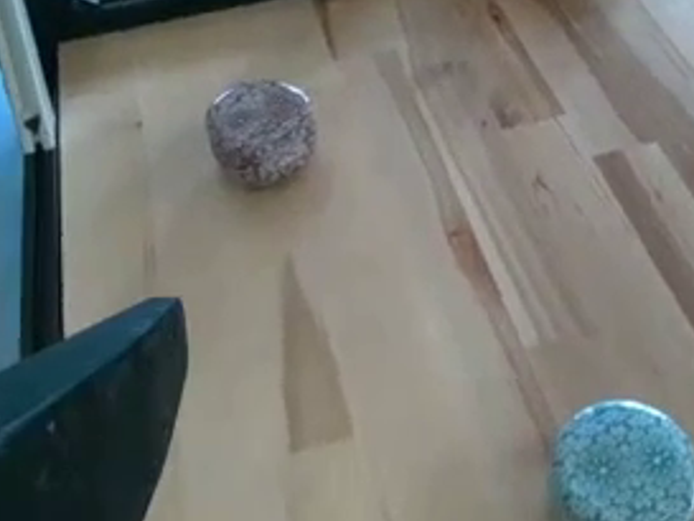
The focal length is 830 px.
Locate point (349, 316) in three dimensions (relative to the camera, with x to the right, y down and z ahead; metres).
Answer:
(0.003, 0.029, 0.447)

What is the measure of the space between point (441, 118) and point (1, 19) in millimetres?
288

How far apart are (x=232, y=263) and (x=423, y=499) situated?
0.17 metres

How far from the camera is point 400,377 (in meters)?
0.42

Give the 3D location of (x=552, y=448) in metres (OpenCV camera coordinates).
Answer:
(0.099, 0.089, 0.392)

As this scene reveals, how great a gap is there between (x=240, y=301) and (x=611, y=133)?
0.25m

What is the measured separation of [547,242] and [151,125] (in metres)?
0.27

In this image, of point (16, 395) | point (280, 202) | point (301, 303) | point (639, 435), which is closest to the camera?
point (16, 395)

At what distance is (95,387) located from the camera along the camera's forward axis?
8.5 cm

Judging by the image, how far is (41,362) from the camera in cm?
8.7

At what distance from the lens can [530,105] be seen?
52.8cm

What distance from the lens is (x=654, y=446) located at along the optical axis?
344 mm

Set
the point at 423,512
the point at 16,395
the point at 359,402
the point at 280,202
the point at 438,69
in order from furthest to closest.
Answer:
the point at 438,69, the point at 280,202, the point at 359,402, the point at 423,512, the point at 16,395

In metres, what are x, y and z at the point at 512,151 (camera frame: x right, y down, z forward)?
(0.104, -0.069, 0.505)

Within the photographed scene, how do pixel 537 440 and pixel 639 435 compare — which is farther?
pixel 537 440

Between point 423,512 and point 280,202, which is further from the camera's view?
point 280,202

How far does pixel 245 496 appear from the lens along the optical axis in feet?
1.30

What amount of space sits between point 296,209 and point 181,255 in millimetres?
70

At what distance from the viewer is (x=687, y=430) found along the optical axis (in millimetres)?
389

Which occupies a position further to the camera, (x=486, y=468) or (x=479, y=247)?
(x=479, y=247)

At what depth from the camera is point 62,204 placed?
51.5cm

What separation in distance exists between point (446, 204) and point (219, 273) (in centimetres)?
13.6

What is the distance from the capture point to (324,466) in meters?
0.40
